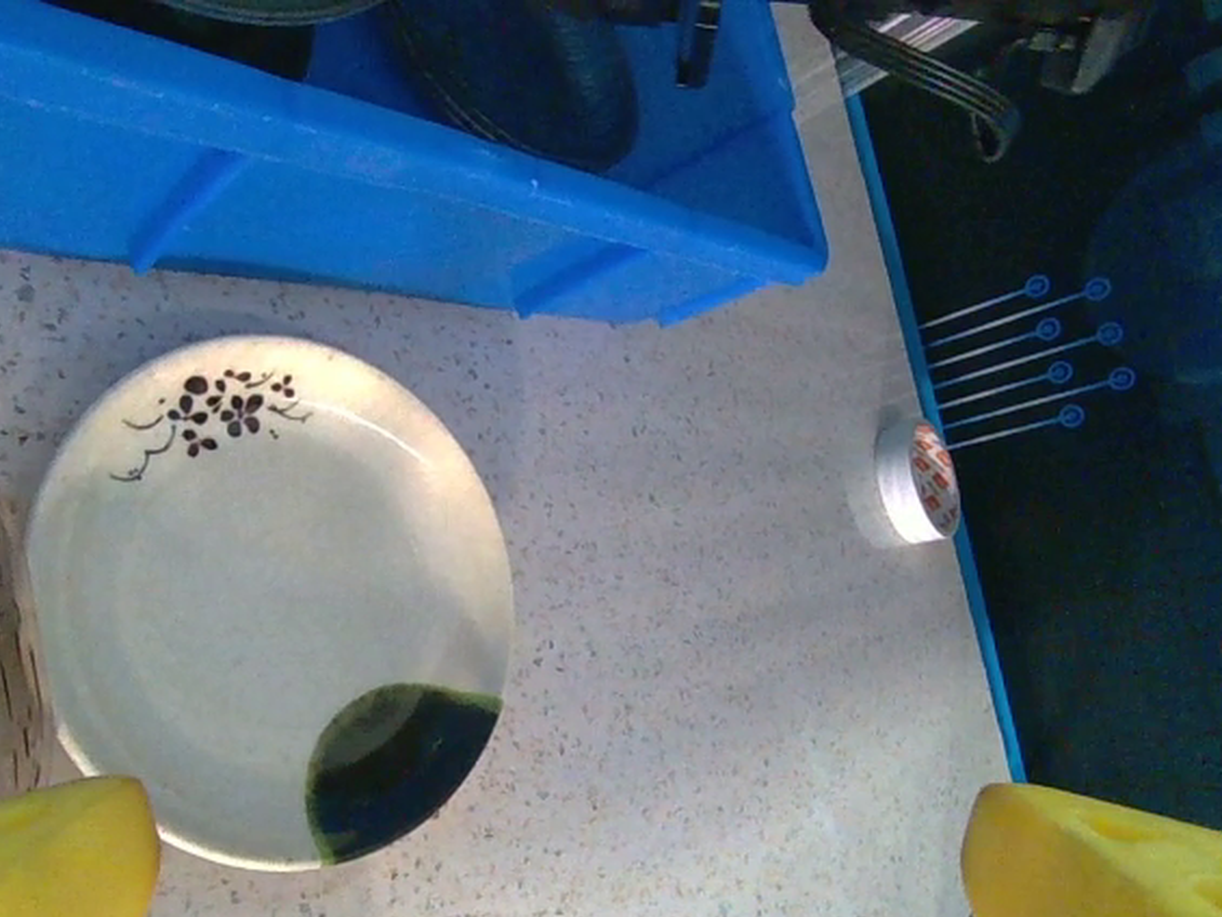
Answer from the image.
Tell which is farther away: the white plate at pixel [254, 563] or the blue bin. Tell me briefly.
The white plate, I'd say.
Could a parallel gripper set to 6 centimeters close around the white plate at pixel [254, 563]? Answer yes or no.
No
